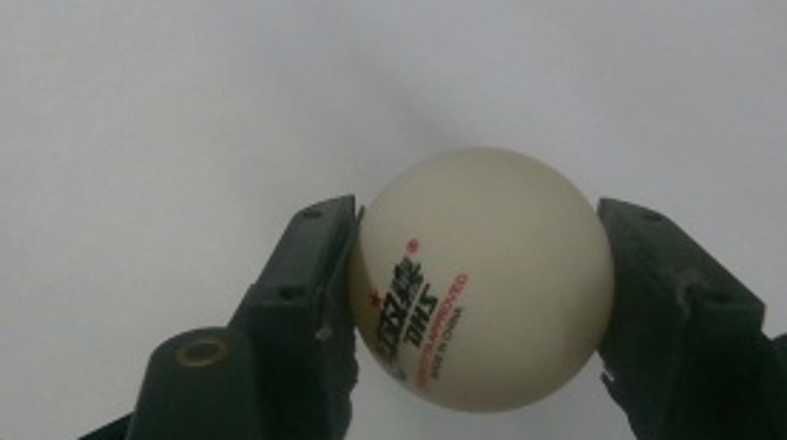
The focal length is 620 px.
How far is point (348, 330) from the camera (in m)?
0.090
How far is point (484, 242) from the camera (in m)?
0.079
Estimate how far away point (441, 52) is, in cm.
26.9
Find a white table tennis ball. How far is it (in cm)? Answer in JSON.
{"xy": [478, 271], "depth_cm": 7.8}
